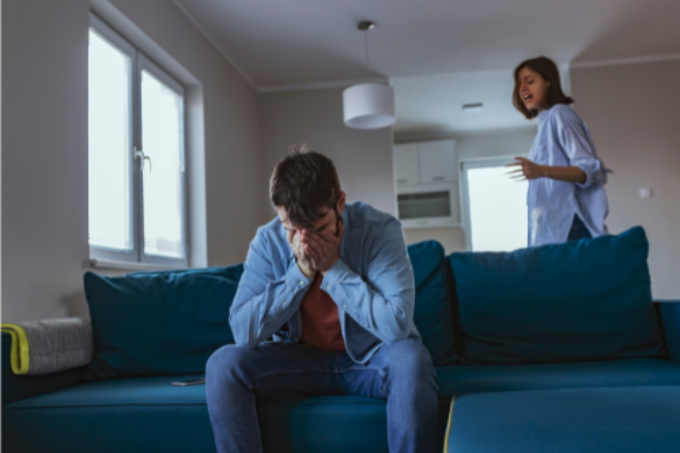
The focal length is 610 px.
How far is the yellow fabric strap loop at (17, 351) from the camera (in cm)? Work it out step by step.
Edge pixels: (12, 323), (25, 374)
Real span ≈ 14.7 cm
Span in the image = √((25 − 12)² + (374 − 323)²) = 53 px
Distance = focal length × real span / span in the image = 610 × 14.7 / 53 = 169.2 cm
